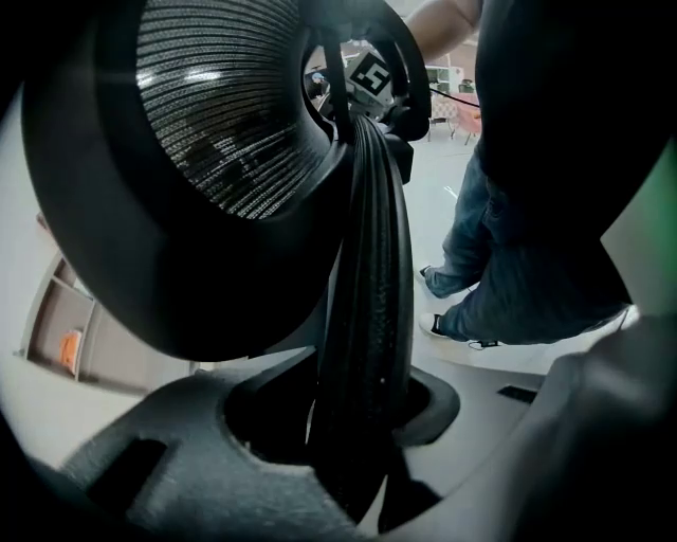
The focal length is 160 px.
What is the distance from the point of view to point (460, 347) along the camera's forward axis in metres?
0.712

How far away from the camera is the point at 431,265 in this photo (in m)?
1.042

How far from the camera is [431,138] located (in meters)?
2.122

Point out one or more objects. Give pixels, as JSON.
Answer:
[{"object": "backrest", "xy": [227, 116]}]

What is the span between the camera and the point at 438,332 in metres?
0.788

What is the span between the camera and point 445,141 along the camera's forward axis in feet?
6.635

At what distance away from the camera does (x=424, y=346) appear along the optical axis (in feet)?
2.573

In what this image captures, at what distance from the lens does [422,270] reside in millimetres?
1022

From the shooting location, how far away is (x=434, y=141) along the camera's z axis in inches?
81.79
